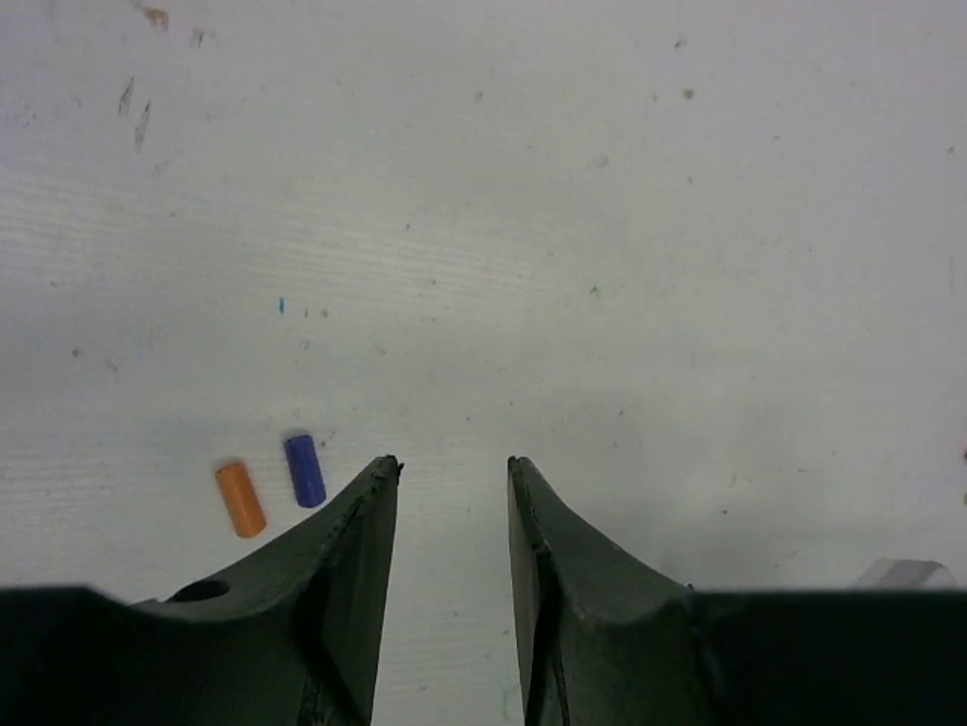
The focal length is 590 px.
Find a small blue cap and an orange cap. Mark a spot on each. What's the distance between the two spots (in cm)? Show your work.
Small blue cap: at (299, 446), depth ≈ 25.6 cm
Orange cap: at (239, 498), depth ≈ 24.6 cm
Gap across the image ≈ 3.0 cm
Depth gap = 25.6 - 24.6 = 1.0 cm
Total distance = sqrt(gap across the image^2 + depth gap^2) = sqrt(3.0^2 + 1.0^2) = 3.2 cm
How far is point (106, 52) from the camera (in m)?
0.22
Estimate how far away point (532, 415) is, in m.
0.31
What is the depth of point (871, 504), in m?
0.43
